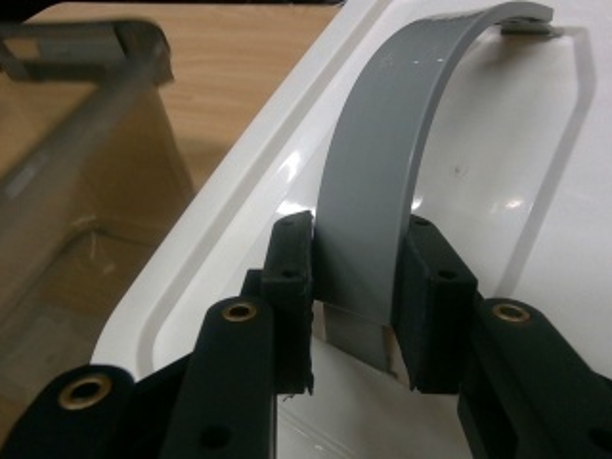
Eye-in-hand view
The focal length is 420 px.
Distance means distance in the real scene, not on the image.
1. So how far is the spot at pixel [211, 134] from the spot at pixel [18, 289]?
About 171 mm.
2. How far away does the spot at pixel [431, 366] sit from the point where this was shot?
About 76 mm.
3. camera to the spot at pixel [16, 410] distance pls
About 210 mm.
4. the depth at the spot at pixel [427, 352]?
About 75 mm.
